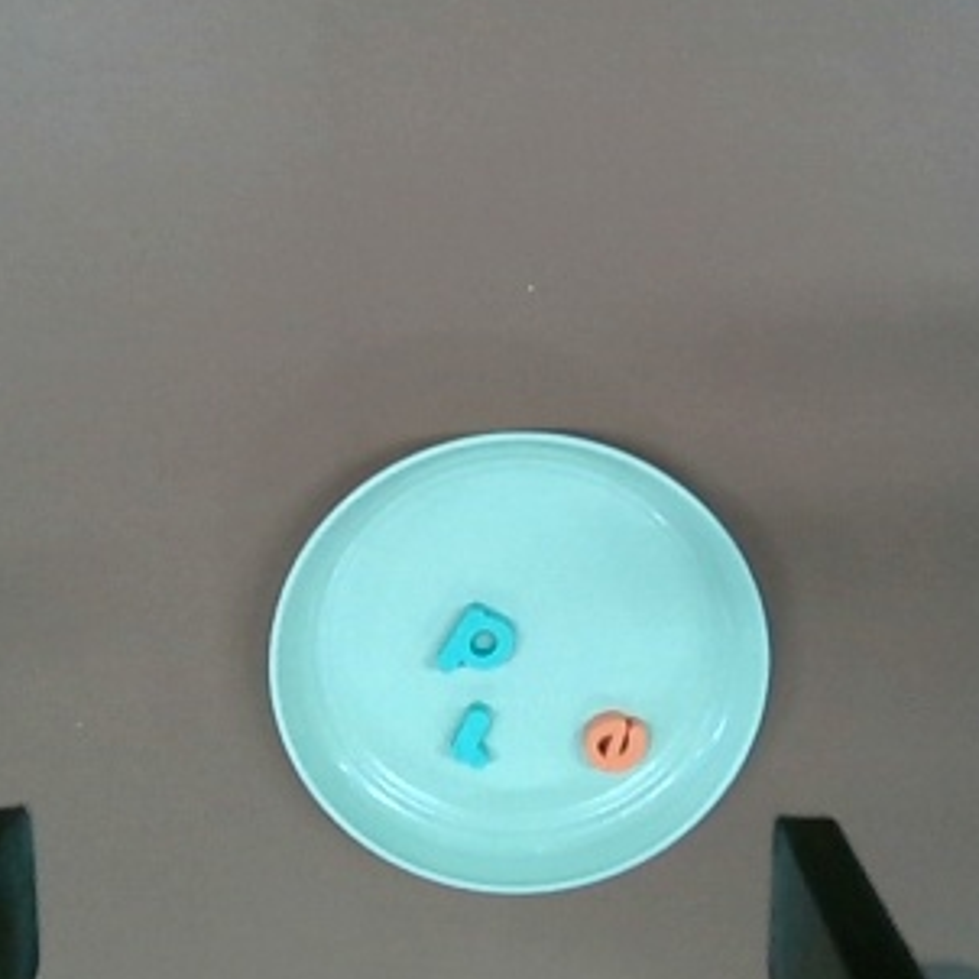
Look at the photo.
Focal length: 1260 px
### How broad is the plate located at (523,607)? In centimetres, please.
About 19.7 centimetres.

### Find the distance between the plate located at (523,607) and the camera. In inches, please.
20.2 inches from the camera.

